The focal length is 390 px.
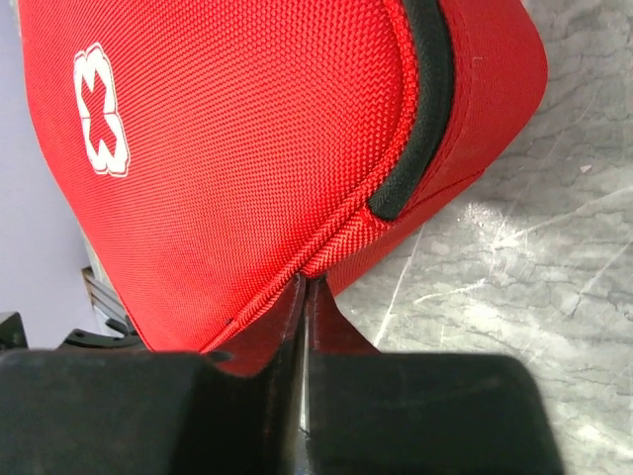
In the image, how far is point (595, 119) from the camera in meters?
0.14

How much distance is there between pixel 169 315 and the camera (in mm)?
206

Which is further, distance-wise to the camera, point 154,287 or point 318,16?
point 154,287

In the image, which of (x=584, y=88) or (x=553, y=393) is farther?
(x=553, y=393)

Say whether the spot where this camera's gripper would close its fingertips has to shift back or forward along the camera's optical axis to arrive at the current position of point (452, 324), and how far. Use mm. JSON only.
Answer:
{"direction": "forward", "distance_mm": 59}

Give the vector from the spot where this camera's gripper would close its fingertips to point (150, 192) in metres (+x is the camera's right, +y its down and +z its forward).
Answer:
(-0.069, -0.037, 0.017)

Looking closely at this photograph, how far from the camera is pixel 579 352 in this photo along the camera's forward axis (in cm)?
16.8

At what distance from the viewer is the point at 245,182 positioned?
0.13 m

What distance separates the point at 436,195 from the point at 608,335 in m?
0.10

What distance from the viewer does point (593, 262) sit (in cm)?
15.3

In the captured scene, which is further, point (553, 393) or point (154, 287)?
point (154, 287)

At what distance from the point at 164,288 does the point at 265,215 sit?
0.321 feet

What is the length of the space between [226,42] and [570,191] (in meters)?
0.14

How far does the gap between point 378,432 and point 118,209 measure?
0.20 meters

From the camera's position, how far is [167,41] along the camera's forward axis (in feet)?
0.41

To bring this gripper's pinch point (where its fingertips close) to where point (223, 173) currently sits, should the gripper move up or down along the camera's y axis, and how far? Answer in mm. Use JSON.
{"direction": "up", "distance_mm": 40}

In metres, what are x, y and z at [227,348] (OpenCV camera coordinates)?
(-0.020, 0.023, 0.080)

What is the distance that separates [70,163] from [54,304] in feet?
1.98

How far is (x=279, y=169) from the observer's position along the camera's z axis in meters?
0.12

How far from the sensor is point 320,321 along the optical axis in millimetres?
97

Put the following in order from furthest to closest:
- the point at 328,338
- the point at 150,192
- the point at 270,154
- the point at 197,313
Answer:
the point at 197,313 > the point at 150,192 > the point at 270,154 > the point at 328,338

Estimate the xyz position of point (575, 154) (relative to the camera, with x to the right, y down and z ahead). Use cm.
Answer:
(9.5, -3.1, 14.6)

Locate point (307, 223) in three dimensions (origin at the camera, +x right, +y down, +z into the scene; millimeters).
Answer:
(-5, -4, 120)

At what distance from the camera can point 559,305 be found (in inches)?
6.59

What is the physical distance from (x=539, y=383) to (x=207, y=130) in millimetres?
186

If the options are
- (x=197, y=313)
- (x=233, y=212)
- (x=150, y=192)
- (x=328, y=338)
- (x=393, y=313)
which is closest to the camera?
(x=328, y=338)

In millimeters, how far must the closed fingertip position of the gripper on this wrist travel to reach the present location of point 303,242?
30
